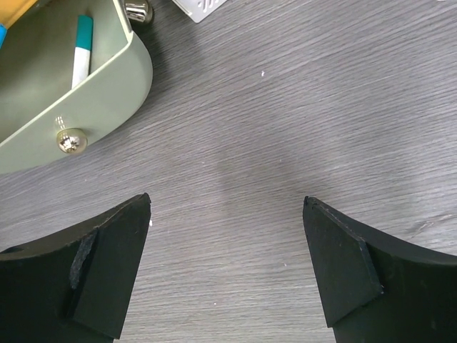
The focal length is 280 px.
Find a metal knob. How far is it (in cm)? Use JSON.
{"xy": [72, 139], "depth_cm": 22.4}
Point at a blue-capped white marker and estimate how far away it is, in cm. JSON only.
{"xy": [83, 49], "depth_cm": 26.1}
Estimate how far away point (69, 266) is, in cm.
7.7
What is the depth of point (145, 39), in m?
0.273
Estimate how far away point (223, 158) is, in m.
0.244
